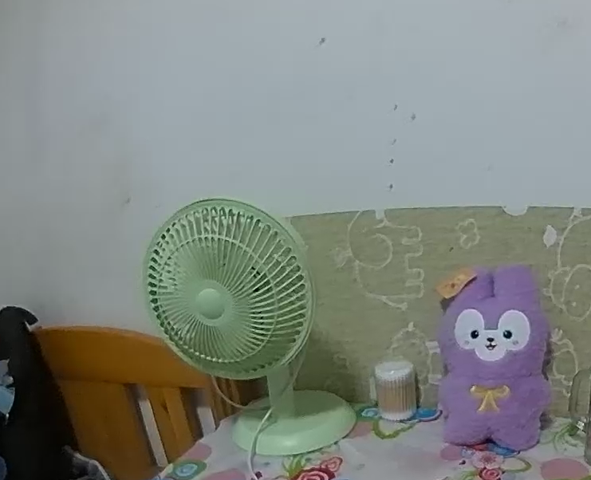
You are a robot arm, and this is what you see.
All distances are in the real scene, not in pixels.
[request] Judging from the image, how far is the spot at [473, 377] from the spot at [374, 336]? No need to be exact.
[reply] The Euclidean distance from the spot at [473, 377] to the spot at [374, 336] measures 0.19 m.
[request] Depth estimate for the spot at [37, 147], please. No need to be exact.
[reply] The range from the camera to the spot at [37, 147] is 1.01 m.
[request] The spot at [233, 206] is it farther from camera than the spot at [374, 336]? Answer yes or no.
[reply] no
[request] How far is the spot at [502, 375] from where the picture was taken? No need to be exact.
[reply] The camera sees the spot at [502, 375] at a depth of 0.51 m.
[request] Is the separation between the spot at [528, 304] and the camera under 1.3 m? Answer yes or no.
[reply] yes
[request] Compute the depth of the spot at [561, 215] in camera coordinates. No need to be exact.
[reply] The spot at [561, 215] has a depth from the camera of 0.55 m.
